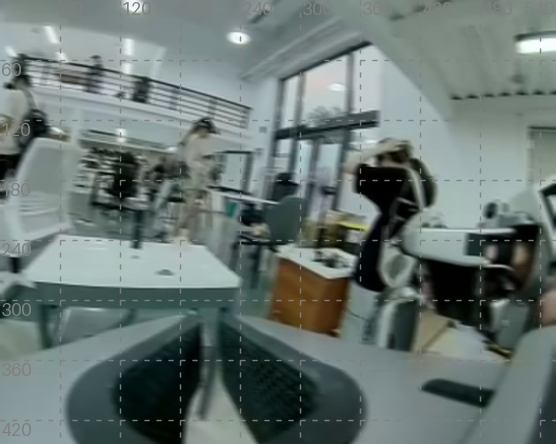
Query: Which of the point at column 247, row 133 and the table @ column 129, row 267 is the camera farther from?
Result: point at column 247, row 133
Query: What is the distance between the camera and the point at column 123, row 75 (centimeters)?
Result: 520
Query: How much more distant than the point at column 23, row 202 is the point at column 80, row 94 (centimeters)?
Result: 356
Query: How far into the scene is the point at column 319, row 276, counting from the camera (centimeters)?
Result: 128
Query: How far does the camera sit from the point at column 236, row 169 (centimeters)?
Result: 245
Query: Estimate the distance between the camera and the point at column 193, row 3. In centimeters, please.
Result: 430
